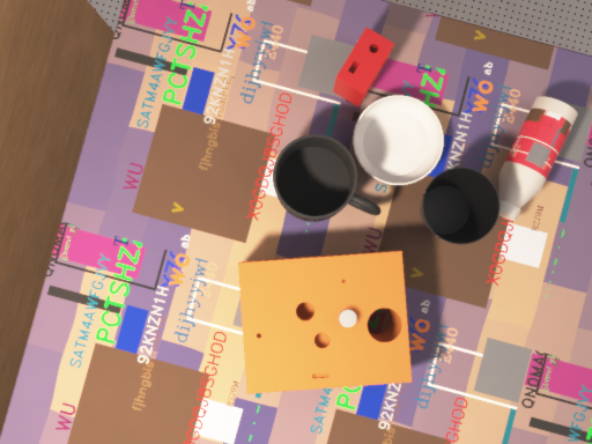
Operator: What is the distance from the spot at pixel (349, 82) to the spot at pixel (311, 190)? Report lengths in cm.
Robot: 13.6 centimetres.
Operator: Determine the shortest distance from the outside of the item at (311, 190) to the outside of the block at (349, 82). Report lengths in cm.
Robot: 5.8 centimetres.
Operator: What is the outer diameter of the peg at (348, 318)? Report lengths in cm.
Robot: 1.8 centimetres.
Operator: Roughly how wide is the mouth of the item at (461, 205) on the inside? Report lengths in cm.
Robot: 7.9 centimetres.
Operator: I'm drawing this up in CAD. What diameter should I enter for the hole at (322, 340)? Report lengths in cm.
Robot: 1.7 centimetres.
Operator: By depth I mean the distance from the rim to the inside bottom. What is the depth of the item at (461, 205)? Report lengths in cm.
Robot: 8.4 centimetres.
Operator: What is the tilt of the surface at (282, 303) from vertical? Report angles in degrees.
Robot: 90°.
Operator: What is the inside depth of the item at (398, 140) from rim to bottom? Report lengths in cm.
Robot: 2.2 centimetres.
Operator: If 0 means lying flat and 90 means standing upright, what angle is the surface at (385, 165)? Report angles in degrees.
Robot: 1°.
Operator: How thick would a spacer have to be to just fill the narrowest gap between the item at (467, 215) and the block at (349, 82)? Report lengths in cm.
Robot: 11.6 centimetres.
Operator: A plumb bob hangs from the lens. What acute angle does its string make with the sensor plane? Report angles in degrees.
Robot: 88°.
